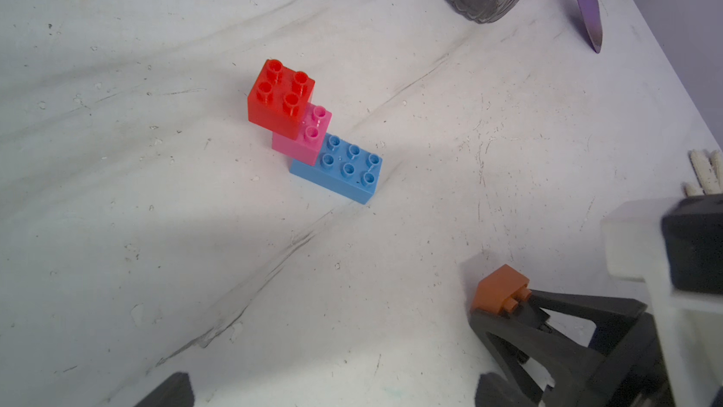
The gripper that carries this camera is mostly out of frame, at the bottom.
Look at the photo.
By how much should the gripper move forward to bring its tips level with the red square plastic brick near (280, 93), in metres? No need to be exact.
roughly 0.12 m
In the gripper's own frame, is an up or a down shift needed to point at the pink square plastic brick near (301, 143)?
up
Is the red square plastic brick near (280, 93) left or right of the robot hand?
left
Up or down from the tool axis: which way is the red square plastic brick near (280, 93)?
up
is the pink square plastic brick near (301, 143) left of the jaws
yes
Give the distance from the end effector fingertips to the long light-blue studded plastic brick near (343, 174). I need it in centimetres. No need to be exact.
roughly 14 cm
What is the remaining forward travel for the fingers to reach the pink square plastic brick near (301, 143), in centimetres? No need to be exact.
roughly 13 cm
